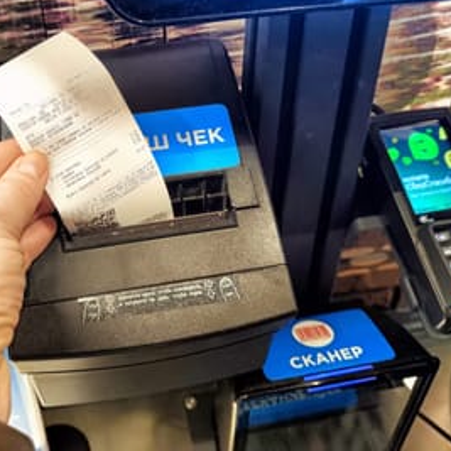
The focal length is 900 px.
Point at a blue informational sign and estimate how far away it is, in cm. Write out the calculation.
Location: (325, 345)
Edges: (267, 357), (382, 335)
Size in pixels = √((382 - 267)² + (357 - 335)²) = 117 px
Real size ≈ 7.1 cm
Distance = focal length · real size / size in pixels = 900 · 7.1 / 117 = 54.6 cm
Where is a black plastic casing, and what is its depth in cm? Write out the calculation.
Location: (159, 257)
Edges: (108, 399), (223, 48)
Size in pixels = √((223 - 108)² + (399 - 48)²) = 369 px
Real size ≈ 18.8 cm
Distance = focal length · real size / size in pixels = 900 · 18.8 / 369 = 45.9 cm
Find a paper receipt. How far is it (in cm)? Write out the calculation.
Location: (80, 135)
Edges: (21, 54), (142, 222)
Size in pixels = √((142 - 21)² + (222 - 54)²) = 207 px
Real size ≈ 10.6 cm
Distance = focal length · real size / size in pixels = 900 · 10.6 / 207 = 46.1 cm
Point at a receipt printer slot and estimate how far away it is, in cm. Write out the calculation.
Location: (186, 211)
Edges: (63, 249), (228, 196)
Size in pixels = √((228 - 63)² + (249 - 196)²) = 173 px
Real size ≈ 9.5 cm
Distance = focal length · real size / size in pixels = 900 · 9.5 / 173 = 49.4 cm
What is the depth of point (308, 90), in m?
0.521
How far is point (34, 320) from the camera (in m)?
0.446
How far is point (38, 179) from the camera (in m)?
0.454
